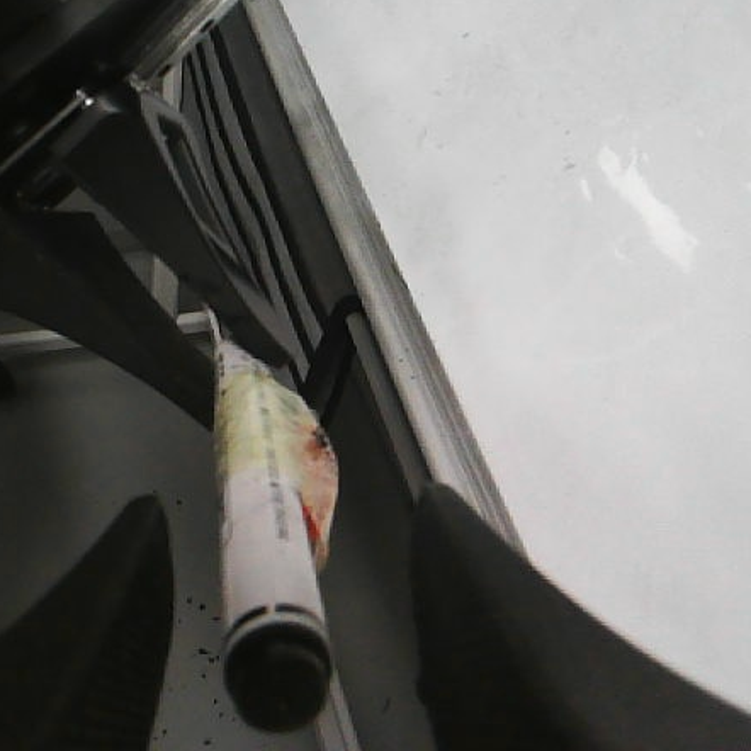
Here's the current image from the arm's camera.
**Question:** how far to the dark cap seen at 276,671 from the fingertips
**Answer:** Approximately 21 millimeters.

